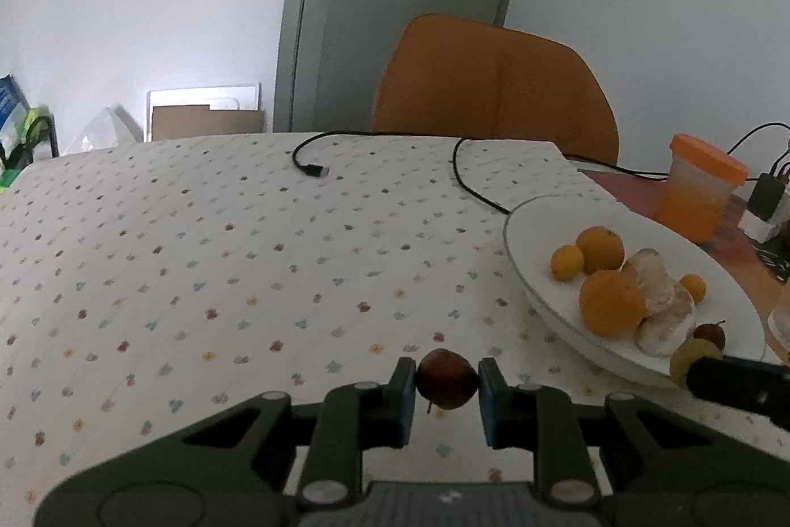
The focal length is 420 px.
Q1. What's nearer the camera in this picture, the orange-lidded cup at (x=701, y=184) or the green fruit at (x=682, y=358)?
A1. green fruit

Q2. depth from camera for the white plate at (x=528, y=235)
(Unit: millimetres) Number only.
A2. 300

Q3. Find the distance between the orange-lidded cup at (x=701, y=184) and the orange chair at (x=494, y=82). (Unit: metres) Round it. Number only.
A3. 0.45

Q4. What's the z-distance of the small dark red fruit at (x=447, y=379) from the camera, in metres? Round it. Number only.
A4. 0.14

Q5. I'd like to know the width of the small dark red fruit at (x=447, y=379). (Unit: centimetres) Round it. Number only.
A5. 2

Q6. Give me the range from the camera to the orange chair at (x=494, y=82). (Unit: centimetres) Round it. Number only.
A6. 73

